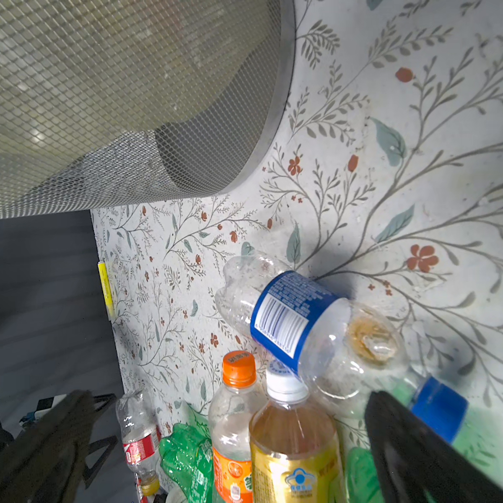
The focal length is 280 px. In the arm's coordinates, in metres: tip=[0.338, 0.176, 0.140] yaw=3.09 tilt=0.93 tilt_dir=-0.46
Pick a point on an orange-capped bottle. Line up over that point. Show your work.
Orange-capped bottle: pixel (240, 399)
Going straight down, the gripper lands at: (386, 321)
Offset right in the picture ≈ -0.107 m
Offset up in the picture ≈ -0.096 m
Picture right, in the arm's axes = (cos(yaw), sin(yaw)) = (cos(3.09), sin(3.09)) = (-0.999, 0.052)
Picture up, in the arm's axes = (-sin(yaw), cos(yaw)) = (-0.052, -0.999)
Move = offset right · picture right + offset up · picture up = -0.107 · (-0.999, 0.052) + (-0.096) · (-0.052, -0.999) = (0.112, 0.090) m
Target = tip + move = (0.338, 0.176) + (0.112, 0.090) = (0.450, 0.266) m
Length of the move = √(0.112² + 0.090²) = 0.144 m
Lined up already (within 0.02 m)? 0.144 ≥ 0.02, so no
